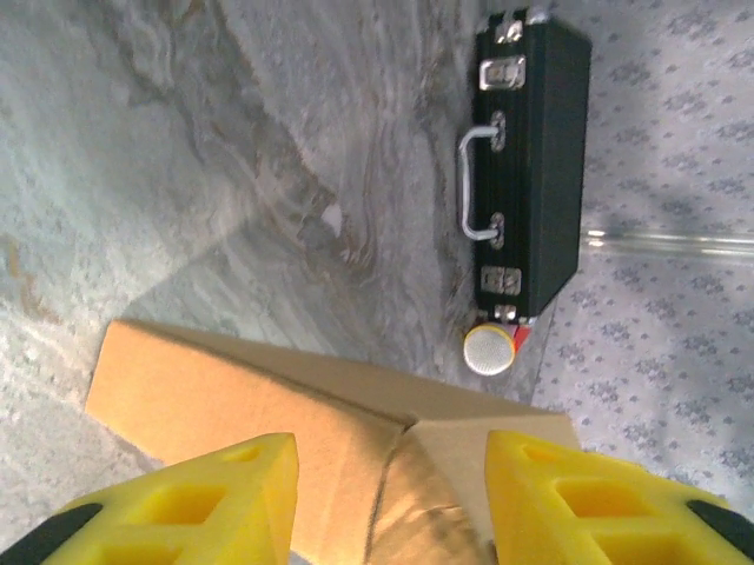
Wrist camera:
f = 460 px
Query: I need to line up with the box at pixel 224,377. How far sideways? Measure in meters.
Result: 0.053 m left, approximately.
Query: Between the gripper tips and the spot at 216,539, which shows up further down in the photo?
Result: In the photo, the spot at 216,539 appears further down.
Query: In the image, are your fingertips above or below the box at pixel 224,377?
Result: In the image, the fingertips are below the box at pixel 224,377.
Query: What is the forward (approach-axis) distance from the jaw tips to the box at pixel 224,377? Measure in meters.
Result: 0.053 m in the pointing direction.
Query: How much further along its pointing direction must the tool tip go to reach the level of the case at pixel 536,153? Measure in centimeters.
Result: Looks like 36.5 cm.
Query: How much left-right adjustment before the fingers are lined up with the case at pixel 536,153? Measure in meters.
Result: Should be 0.136 m right.
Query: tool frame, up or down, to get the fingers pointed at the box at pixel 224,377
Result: Shift down.
